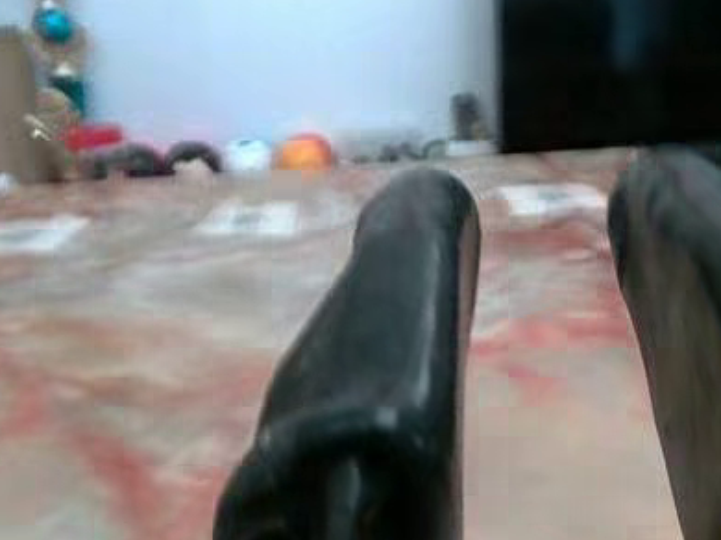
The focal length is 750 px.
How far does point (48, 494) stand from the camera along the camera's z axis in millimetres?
349

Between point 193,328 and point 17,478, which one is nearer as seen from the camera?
point 17,478

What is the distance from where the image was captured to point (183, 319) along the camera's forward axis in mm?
533

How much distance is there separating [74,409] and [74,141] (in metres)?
1.002

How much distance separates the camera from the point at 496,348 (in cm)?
45.0

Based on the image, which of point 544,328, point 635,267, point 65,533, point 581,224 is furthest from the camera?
point 581,224

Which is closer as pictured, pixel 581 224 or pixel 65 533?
pixel 65 533

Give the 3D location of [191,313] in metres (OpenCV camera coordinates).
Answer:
(-0.120, 0.031, 0.544)

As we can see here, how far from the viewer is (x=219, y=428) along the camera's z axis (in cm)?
39.1

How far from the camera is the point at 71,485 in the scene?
0.353 m

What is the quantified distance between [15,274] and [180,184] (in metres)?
0.331

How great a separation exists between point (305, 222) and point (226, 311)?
227 mm

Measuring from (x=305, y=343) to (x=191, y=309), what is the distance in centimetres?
48.8

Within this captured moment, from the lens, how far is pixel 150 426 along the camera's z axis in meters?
0.399

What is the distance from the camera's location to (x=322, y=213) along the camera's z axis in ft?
2.552

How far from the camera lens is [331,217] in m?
0.768

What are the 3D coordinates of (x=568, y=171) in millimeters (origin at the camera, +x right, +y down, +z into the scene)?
(259, -124, 911)

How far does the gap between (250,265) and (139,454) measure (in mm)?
280

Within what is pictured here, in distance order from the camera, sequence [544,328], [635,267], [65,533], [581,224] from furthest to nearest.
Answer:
[581,224]
[544,328]
[65,533]
[635,267]

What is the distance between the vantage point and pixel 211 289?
586 mm

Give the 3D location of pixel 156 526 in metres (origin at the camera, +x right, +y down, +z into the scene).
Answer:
(-0.087, 0.109, 0.320)

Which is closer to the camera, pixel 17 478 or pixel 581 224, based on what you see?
pixel 17 478

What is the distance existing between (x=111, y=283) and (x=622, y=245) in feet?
1.868
